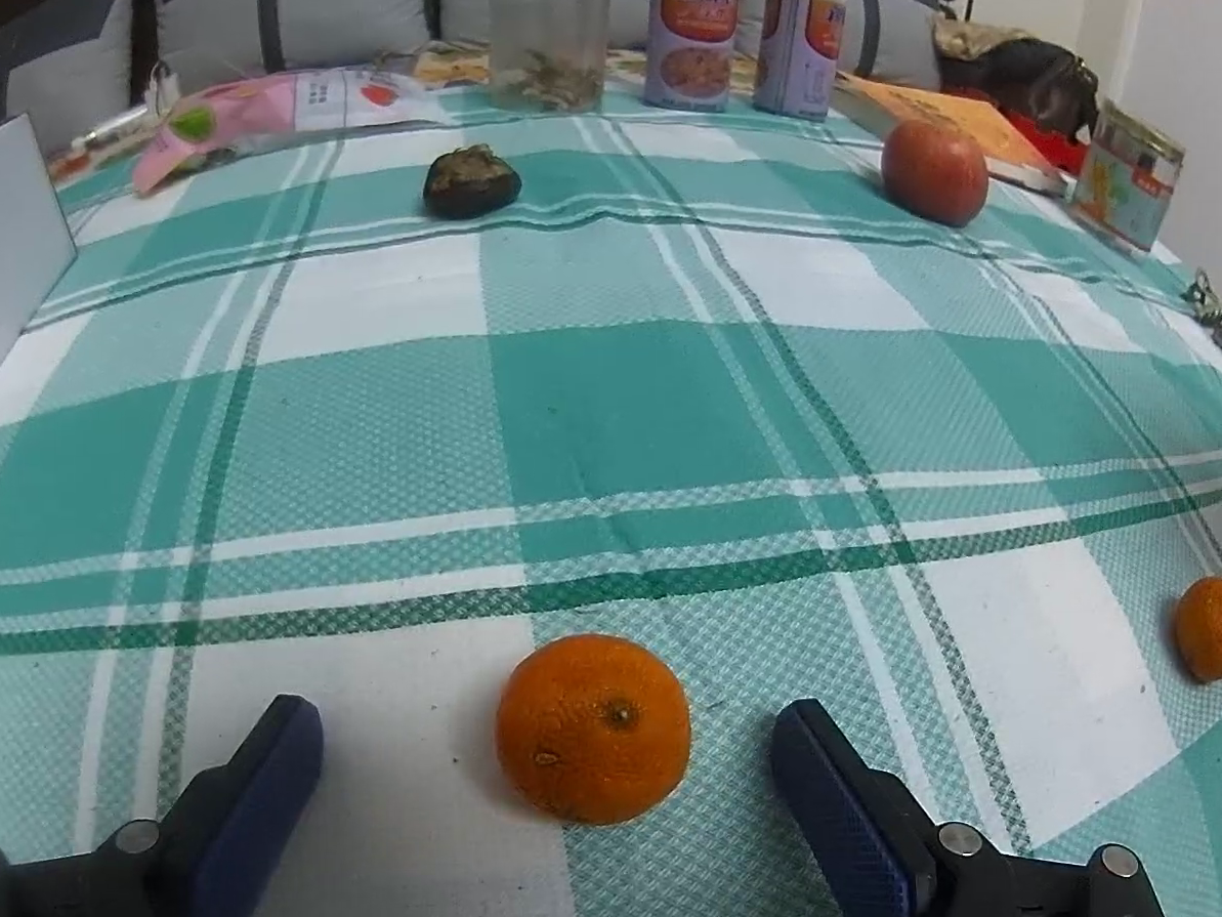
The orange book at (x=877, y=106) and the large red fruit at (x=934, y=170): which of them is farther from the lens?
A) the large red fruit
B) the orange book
B
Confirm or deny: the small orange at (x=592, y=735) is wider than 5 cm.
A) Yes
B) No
B
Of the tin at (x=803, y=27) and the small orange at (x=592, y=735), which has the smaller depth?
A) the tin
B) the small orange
B
